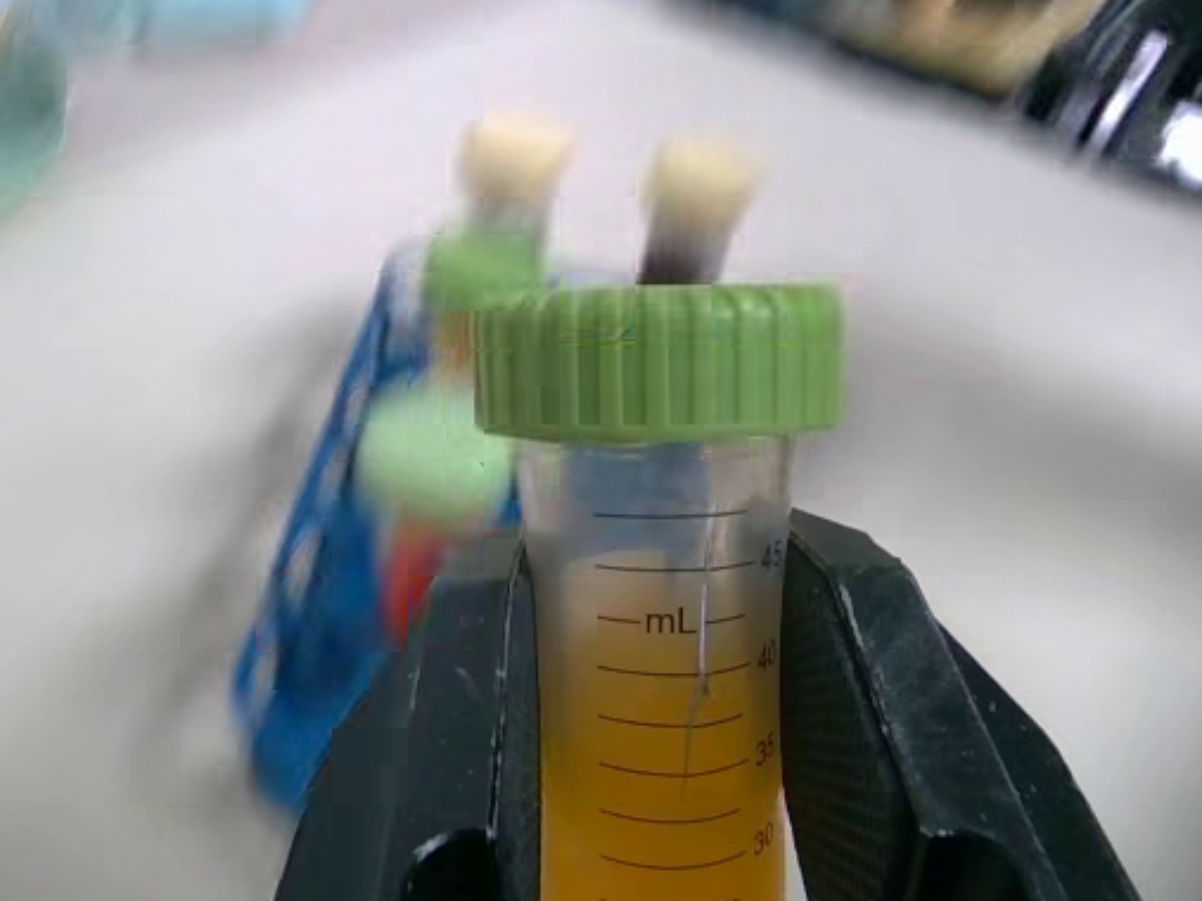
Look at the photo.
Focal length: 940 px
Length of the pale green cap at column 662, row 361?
about 3 centimeters
